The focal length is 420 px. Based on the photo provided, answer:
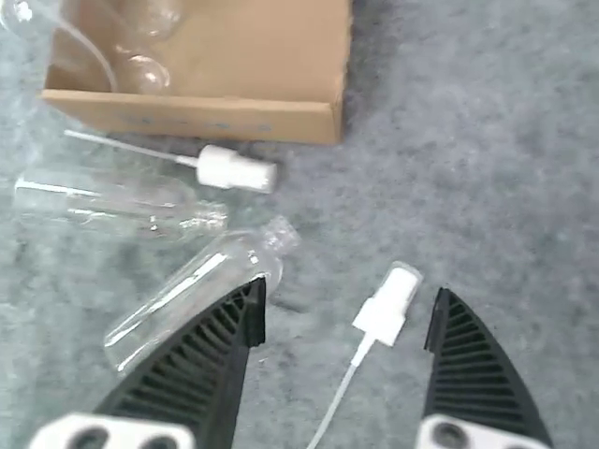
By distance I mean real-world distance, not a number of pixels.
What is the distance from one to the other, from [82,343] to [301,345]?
13.5 cm

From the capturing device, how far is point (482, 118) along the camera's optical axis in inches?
9.02

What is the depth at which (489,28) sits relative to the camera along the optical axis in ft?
0.764

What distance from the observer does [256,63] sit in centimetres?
25.2

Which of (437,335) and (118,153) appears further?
(118,153)

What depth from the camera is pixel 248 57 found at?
0.254 metres

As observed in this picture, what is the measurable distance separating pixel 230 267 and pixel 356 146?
101mm

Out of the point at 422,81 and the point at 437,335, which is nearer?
the point at 437,335

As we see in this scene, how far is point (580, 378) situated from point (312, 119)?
18.3 centimetres

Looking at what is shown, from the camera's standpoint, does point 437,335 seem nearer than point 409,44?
Yes

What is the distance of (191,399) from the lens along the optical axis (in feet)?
0.282

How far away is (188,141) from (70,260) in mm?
105

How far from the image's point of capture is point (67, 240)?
0.266 metres

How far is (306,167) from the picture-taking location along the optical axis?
0.243 meters

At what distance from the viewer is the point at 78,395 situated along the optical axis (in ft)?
0.834

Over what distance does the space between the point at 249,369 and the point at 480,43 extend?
0.222 meters

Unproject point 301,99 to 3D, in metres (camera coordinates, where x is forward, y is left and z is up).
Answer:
(0.245, 0.004, 0.073)

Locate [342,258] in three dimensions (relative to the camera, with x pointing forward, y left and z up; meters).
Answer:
(0.235, -0.019, -0.019)

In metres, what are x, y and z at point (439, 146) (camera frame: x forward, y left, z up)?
(0.232, -0.072, 0.043)

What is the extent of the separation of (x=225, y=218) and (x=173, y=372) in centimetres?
16.2

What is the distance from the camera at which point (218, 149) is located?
23.8 cm
